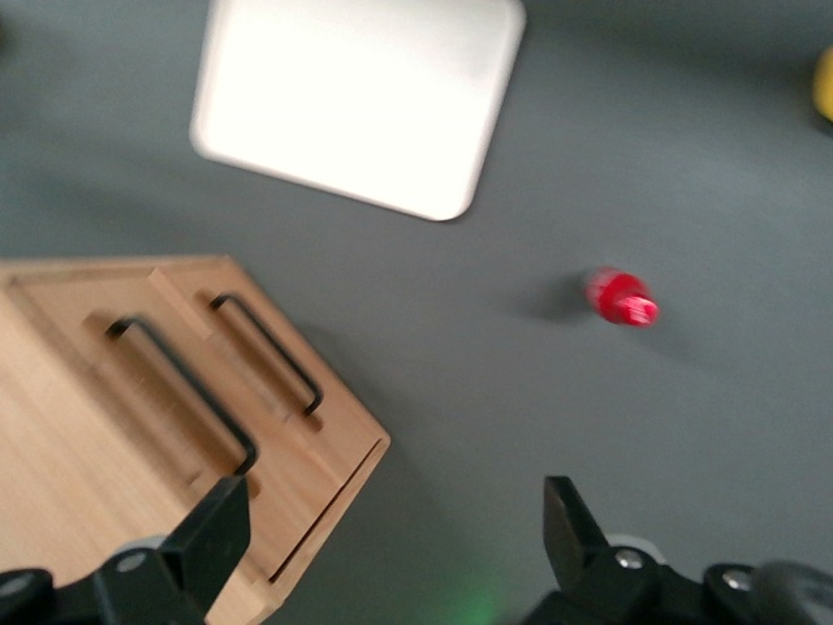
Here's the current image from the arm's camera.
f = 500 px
- What is the remaining forward travel for the fingers to reach the handle @ (x=134, y=319)? No need to be exact.
- 284 mm
- Tell me the sideways offset of the handle @ (x=134, y=319) relative to the end effector. No need to be exact.
- left by 244 mm
- In the wrist-mounted camera's picture, how far above or below the tool's aim does the handle @ (x=134, y=319) appear? No need to be exact.
- up by 11 mm
